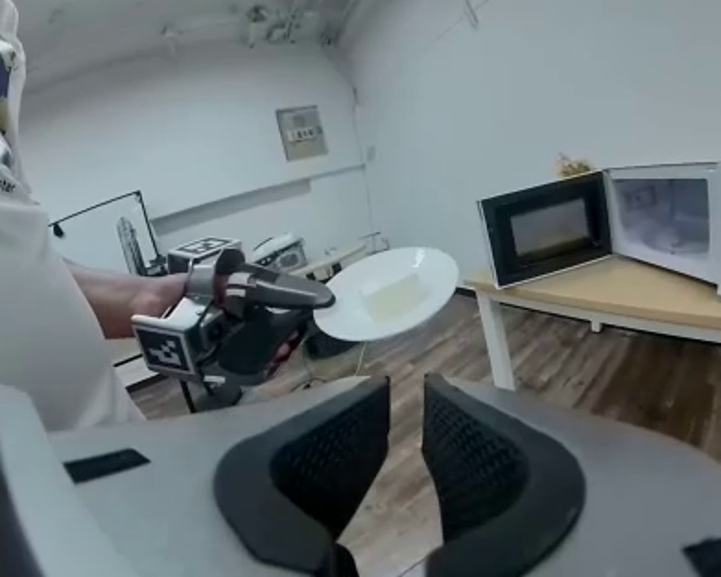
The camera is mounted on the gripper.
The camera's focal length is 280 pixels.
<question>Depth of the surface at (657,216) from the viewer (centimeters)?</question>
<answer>41.7 centimeters or so.</answer>
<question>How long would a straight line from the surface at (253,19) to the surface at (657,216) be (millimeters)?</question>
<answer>That's roughly 2875 millimeters.</answer>
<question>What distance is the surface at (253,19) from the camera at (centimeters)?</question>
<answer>It's about 162.8 centimeters away.</answer>
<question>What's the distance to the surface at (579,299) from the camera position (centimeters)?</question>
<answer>Close to 49.8 centimeters.</answer>
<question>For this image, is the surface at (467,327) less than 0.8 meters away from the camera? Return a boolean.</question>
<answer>False</answer>
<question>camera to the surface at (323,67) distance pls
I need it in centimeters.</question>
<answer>Approximately 251.4 centimeters.</answer>
